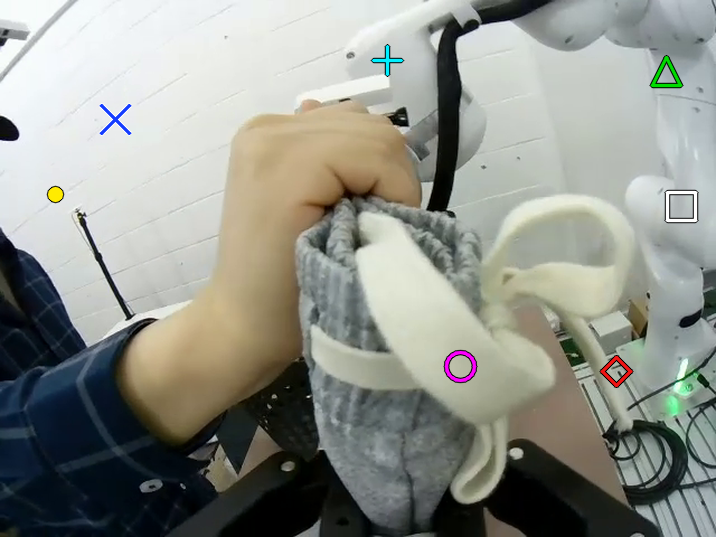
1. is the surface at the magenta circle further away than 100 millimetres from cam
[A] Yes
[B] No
B
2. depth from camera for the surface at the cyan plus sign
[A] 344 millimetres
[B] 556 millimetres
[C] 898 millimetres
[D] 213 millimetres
A
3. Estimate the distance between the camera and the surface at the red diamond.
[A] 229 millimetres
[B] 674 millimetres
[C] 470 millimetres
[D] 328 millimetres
B
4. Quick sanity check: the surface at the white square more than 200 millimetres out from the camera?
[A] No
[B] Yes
B
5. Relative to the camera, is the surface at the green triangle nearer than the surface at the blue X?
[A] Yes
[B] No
A
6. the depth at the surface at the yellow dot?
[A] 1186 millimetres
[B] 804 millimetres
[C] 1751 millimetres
C
